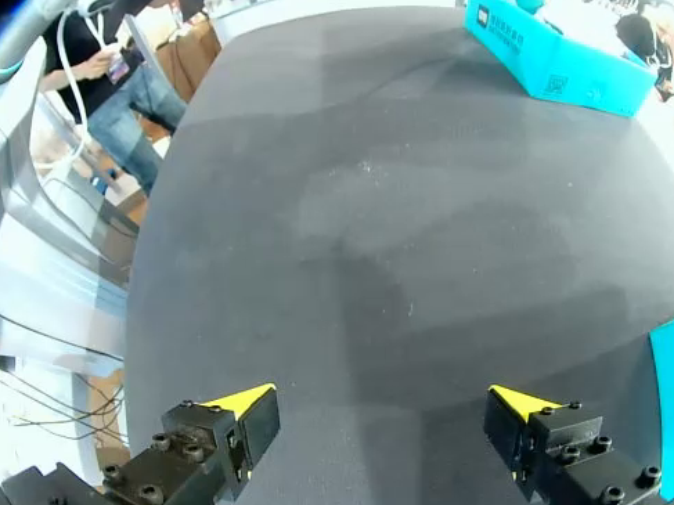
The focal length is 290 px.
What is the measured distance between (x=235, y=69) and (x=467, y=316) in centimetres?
67.9

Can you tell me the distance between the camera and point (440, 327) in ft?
0.787

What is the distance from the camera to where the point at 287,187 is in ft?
1.122

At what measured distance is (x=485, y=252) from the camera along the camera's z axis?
0.263 metres

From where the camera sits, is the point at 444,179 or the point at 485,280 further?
the point at 444,179

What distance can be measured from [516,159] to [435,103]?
0.493ft

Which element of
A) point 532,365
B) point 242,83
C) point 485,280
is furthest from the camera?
point 242,83

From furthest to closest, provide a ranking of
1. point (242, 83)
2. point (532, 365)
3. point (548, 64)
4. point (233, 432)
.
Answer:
point (242, 83) > point (548, 64) > point (532, 365) > point (233, 432)

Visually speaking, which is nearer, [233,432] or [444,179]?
[233,432]

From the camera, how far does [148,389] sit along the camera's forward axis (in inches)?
10.33

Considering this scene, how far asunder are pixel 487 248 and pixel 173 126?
137.7 centimetres

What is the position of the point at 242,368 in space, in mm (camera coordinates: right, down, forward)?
(-94, 108, 255)

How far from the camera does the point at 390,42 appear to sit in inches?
19.69

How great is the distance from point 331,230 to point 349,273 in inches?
2.08

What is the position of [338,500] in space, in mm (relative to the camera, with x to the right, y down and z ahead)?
(-9, 213, 186)

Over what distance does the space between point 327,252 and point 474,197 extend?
0.562ft

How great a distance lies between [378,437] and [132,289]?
35.7 cm

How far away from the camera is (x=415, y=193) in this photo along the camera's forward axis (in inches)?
12.09

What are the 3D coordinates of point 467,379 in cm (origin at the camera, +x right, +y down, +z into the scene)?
(11.0, 10.9, 21.4)

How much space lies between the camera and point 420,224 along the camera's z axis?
288mm

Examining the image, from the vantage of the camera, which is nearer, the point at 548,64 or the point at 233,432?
the point at 233,432

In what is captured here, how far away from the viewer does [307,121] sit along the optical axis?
0.396 m

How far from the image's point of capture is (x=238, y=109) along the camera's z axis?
0.452 meters
